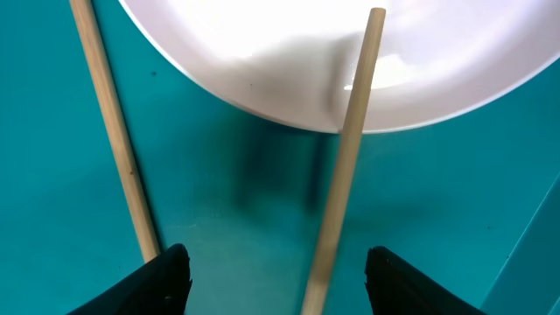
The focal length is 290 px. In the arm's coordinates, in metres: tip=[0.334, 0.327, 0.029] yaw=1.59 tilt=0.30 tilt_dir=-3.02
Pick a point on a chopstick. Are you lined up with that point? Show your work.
Chopstick: pixel (353, 128)
Where the gripper would land: (279, 226)
Offset right in the image ≈ 0.025 m
Offset up in the image ≈ 0.045 m
Image right, in the arm's axes = (cos(yaw), sin(yaw)) = (cos(1.59), sin(1.59)) = (-0.019, 1.000)
Image up, in the arm's axes = (-sin(yaw), cos(yaw)) = (-1.000, -0.019)
Move = offset right × image right + offset up × image up = 0.025 × (-0.019, 1.000) + 0.045 × (-1.000, -0.019) = (-0.045, 0.024) m
Goal = tip + move = (0.334, 0.327) + (-0.045, 0.024) = (0.289, 0.351) m
Length of the move = √((-0.045)² + 0.024²) = 0.051 m
Lined up (within 0.02 m)? 0.051 ≥ 0.02, so no
